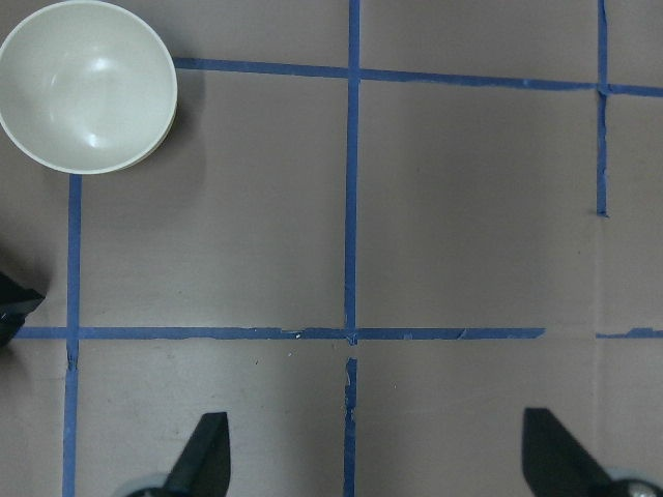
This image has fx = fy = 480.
Q1. How far would I have to move to get from the spot at pixel (454, 272) to the spot at pixel (582, 274) in a straight line, in m? Digits only.
A1. 0.128

Q2. What's the distance from my viewpoint to the spot at pixel (454, 272), in m? Digits only.
A2. 0.449

Q3. More than 1 m between the camera and the spot at pixel (354, 100)? Return a boolean.
A3. False

Q4. What distance separates the spot at pixel (309, 467) from the camera, in m? Digits only.
A4. 0.431

Q5. Is it more than 1 m from the camera to the spot at pixel (474, 58)? Return a boolean.
A5. False

Q6. Please verify whether the lens is less than 0.74 m from the spot at pixel (134, 461). Return a boolean.
A6. True

Q7. What's the z-distance of the spot at pixel (582, 274) from the camera, in m? Digits only.
A7. 0.462

